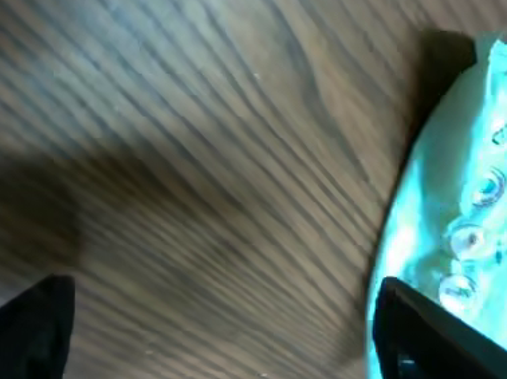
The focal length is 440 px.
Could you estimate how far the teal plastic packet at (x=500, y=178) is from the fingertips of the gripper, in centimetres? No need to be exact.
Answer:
It's 9 centimetres.
